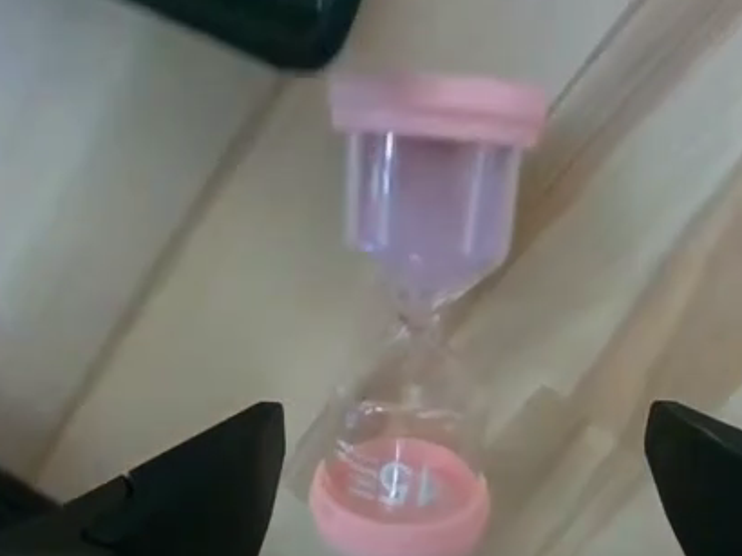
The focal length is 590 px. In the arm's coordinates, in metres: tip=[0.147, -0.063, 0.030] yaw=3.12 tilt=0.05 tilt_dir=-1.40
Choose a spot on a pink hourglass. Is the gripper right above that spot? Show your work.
Pink hourglass: at (415, 317)
Where the gripper would land: (457, 343)
Offset right in the picture ≈ -0.011 m
Offset up in the picture ≈ 0.007 m
Picture right, in the arm's axes = (cos(yaw), sin(yaw)) = (cos(3.12), sin(3.12)) = (-1.000, 0.022)
Picture up, in the arm's axes = (-sin(yaw), cos(yaw)) = (-0.022, -1.000)
Move = offset right × picture right + offset up × picture up = -0.011 × (-1.000, 0.022) + 0.007 × (-0.022, -1.000) = (0.011, -0.007) m
Goal = tip + move = (0.147, -0.063) + (0.011, -0.007) = (0.158, -0.070) m
Distance to move = √(0.011² + (-0.007)²) = 0.013 m
Lined up (within 0.02 m)? 0.013 < 0.02, so yes
